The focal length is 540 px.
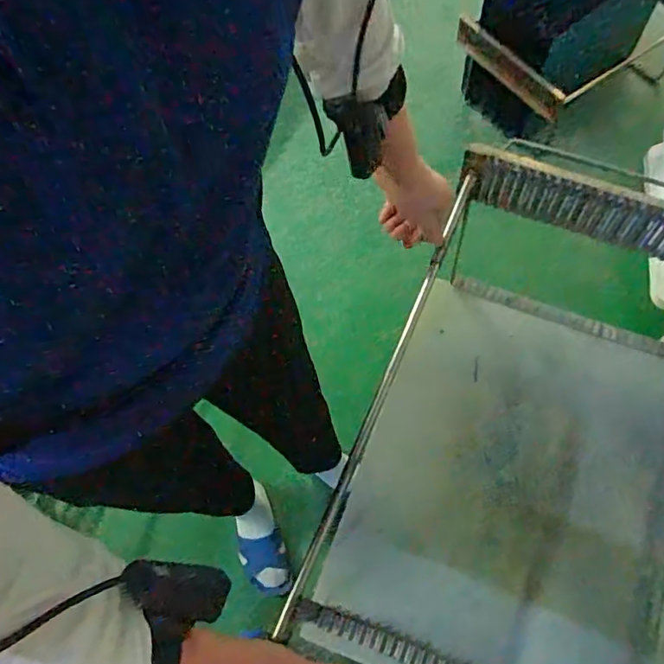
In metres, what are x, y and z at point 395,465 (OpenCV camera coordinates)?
(0.100, 0.208, 0.787)

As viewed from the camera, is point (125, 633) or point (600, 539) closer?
point (125, 633)

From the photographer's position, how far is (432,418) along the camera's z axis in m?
0.82

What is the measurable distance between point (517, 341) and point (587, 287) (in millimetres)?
646

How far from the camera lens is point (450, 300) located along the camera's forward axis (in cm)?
89.2

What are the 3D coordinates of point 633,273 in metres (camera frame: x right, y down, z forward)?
(0.815, -0.142, 1.435)

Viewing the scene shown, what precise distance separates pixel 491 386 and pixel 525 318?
0.13 m

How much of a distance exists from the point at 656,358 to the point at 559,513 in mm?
294

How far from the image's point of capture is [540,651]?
2.103ft

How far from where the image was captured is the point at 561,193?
72.4 cm

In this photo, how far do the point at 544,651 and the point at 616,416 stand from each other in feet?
1.19

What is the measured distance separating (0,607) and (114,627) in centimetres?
6.8

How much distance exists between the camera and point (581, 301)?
1381 millimetres

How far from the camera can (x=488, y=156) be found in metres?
0.75

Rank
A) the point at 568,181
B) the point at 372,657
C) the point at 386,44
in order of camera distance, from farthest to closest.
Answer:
1. the point at 568,181
2. the point at 372,657
3. the point at 386,44

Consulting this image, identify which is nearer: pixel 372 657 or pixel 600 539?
pixel 372 657

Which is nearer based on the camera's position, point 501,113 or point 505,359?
point 505,359

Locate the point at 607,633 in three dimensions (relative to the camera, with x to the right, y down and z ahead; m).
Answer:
(0.371, 0.406, 0.647)

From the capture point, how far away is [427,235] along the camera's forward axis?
27.24 inches

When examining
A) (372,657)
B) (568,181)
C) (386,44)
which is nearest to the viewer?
(386,44)

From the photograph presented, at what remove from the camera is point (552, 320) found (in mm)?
862

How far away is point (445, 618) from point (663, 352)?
1.760 feet

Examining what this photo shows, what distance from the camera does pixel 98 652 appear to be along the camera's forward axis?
300 millimetres
